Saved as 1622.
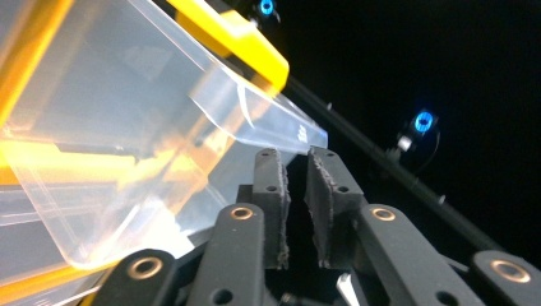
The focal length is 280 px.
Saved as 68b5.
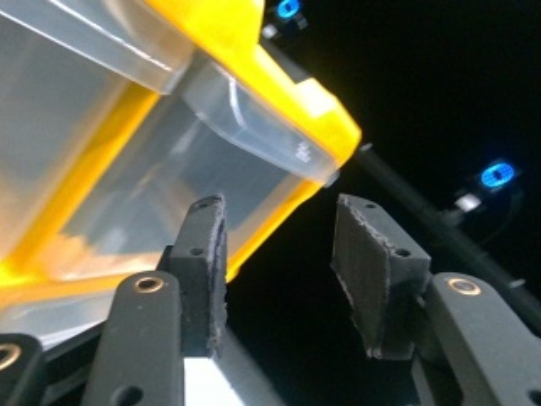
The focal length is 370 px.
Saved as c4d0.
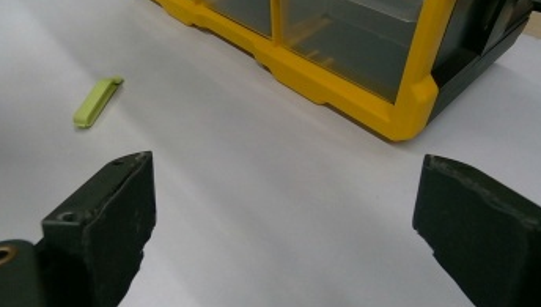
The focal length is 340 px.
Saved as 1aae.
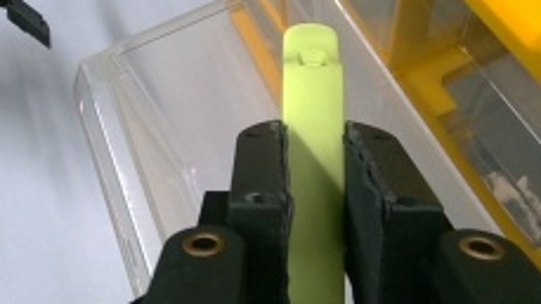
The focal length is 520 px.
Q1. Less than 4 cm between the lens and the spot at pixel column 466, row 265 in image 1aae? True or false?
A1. false

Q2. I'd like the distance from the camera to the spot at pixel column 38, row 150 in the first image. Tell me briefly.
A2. It's 10.2 cm away.

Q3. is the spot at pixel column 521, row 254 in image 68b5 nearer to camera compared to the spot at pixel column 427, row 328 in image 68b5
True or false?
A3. false

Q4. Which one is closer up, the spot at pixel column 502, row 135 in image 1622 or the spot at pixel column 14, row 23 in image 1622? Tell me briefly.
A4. It looks like the spot at pixel column 14, row 23 in image 1622 is nearer.

